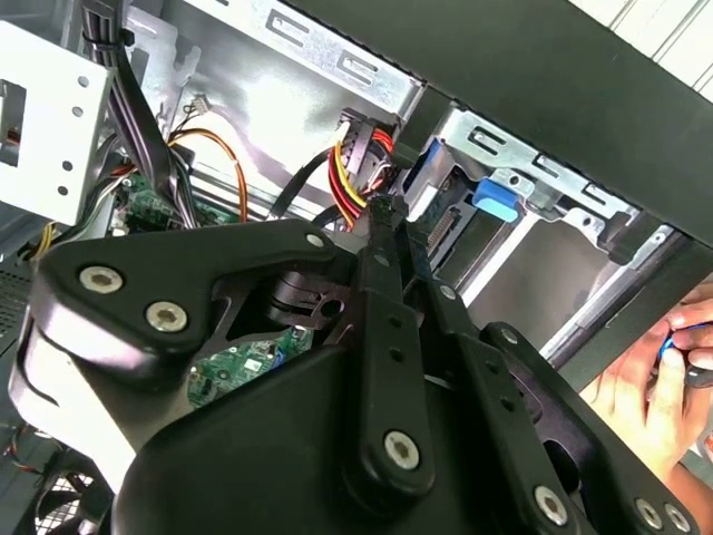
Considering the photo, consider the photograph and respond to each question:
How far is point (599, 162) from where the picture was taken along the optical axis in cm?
14.1

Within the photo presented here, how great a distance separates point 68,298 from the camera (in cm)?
6.3

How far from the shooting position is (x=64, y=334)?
64 mm

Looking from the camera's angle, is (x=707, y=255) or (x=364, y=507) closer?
(x=364, y=507)

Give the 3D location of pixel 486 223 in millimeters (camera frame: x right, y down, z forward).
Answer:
(52, -16, 174)

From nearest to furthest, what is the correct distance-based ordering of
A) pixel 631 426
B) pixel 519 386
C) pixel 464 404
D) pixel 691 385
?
1. pixel 464 404
2. pixel 519 386
3. pixel 691 385
4. pixel 631 426

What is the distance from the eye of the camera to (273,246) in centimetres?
10.1

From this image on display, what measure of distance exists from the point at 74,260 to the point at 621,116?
5.83 inches

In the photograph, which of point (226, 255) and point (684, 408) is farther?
point (684, 408)

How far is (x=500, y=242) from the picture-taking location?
178mm

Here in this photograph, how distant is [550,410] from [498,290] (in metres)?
0.183

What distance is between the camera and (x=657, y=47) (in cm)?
28.2

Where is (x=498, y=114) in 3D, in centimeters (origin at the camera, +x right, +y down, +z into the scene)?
(4.3, -4.6, 13.3)

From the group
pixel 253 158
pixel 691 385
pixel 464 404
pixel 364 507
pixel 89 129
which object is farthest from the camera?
pixel 691 385

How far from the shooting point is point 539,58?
0.409 feet

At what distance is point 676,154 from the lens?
14.0 centimetres

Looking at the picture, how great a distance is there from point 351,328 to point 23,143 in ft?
0.434

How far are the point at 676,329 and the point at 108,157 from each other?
45.1 cm

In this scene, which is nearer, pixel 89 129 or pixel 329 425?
pixel 329 425

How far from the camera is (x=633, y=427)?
0.399 m

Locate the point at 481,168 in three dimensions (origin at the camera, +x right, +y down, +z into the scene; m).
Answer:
(0.047, -0.035, 0.162)

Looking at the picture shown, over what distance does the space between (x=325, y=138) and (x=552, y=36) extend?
201 mm

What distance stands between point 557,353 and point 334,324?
12.0 cm
